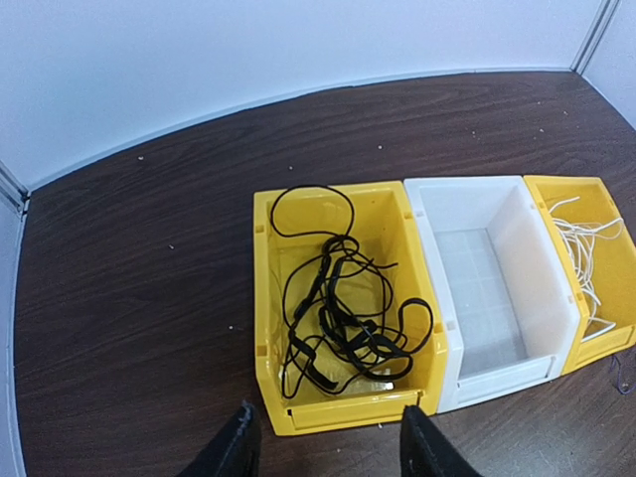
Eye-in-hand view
A hand reaching in from which edge of the photo is more likely to knock the white bin located at [511, 317], left or right?
A: right
B: left
Answer:
A
Starting from the middle of the photo, should the arm slide right or left to avoid the white bin located at [511, 317]?
A: right
B: left
Answer:
B
